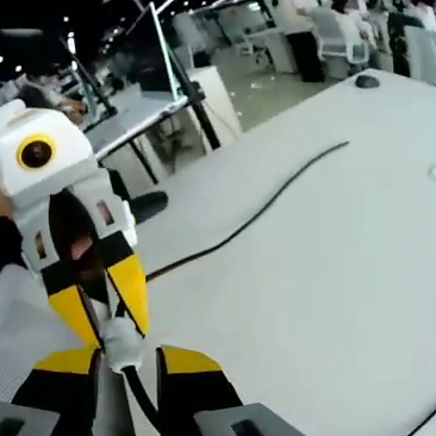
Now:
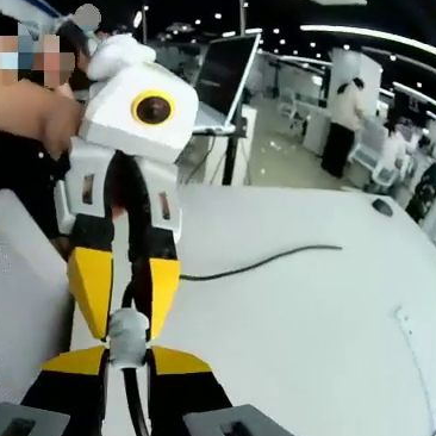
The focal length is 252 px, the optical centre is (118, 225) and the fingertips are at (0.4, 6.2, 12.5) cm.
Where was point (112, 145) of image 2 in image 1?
[40, 197]
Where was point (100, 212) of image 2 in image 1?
[55, 257]
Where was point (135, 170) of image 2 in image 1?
[72, 200]
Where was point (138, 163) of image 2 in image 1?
[72, 192]
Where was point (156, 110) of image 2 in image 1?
[37, 153]
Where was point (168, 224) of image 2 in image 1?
[114, 227]
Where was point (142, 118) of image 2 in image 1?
[33, 166]
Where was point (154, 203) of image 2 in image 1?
[95, 216]
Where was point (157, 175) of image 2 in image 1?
[90, 190]
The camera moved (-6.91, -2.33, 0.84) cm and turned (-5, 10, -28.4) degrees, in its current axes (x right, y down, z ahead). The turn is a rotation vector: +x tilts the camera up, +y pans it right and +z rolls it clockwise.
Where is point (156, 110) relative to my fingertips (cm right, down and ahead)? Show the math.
Match in image 1: (37, 153)
Lens distortion: significant, but it mostly cancels in the depth
Without the rotation = (37, 153) rotated by (5, -10, 28.4) degrees = (39, 79)
Parallax in x = 39 - 156 = -117 px
Pixels from centre = 39 - 118 = -79 px
Depth = (focal length * move right - pixels from centre * move ahead) / parallax = (252 * (-6.91) - (-79) * 0.84) / (-117) = (-1741.32 - (-66.36)) / (-117) = -1674.96 / (-117) = 14.3 cm
Right of the camera ~ 2.4 cm
Down from the camera ~ -7.1 cm
From the fingertips = (right, down, depth) - fingertips = (2.4, -7.1, 14.3) - (0.4, 6.2, 12.5) = (2.0, -13.3, 1.8) cm
Would the fingertips close on that exact spot? no
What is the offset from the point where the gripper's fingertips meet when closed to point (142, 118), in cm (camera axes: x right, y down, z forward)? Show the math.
Match in image 1: (33, 166)
Lens distortion: small
Without the rotation = (33, 166) rotated by (5, -10, 28.4) degrees = (28, 90)
Parallax in x = 28 - 142 = -114 px
Pixels from centre = 28 - 118 = -90 px
Depth = (focal length * move right - pixels from centre * move ahead) / parallax = (252 * (-6.91) - (-90) * 0.84) / (-114) = (-1741.32 - (-75.6)) / (-114) = -1665.72 / (-114) = 14.6 cm
Right of the camera ~ 1.5 cm
Down from the camera ~ -6.6 cm
From the fingertips = (right, down, depth) - fingertips = (1.5, -6.6, 14.6) - (0.4, 6.2, 12.5) = (1.1, -12.8, 2.1) cm
Would the fingertips close on that exact spot? no
